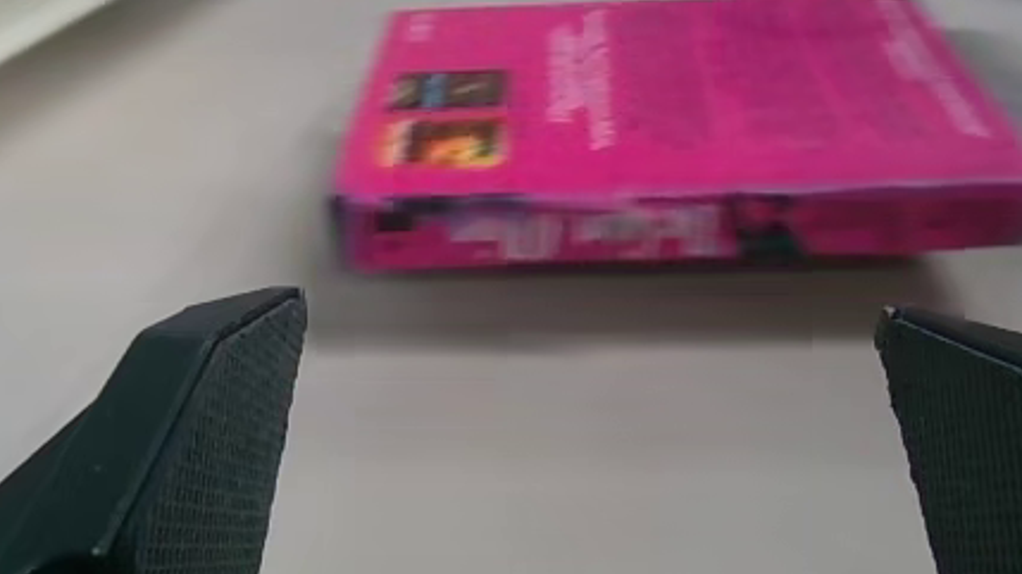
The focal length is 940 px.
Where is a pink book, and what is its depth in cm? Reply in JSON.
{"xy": [675, 122], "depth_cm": 32.2}
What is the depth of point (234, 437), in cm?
8.1
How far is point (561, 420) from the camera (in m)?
0.291
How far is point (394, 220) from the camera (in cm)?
30.4
